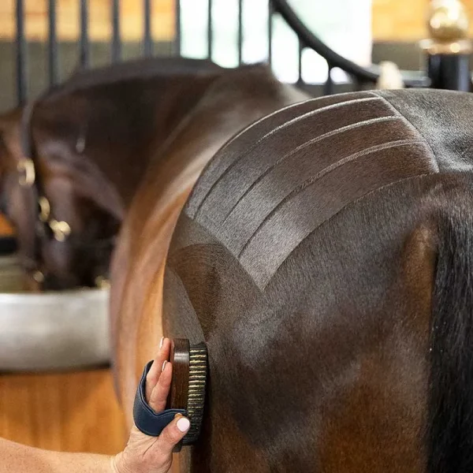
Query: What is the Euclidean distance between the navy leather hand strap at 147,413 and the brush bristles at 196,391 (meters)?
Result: 0.09
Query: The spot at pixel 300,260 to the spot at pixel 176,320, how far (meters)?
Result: 0.30
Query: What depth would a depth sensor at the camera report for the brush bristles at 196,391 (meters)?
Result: 1.53
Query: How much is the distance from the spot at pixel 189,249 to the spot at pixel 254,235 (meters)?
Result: 0.16
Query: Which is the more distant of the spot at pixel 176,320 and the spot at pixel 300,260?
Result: spot at pixel 176,320
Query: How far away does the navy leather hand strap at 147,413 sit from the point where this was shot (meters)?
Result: 1.56
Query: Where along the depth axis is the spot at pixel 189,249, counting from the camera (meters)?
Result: 1.60
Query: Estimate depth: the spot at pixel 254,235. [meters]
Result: 1.47
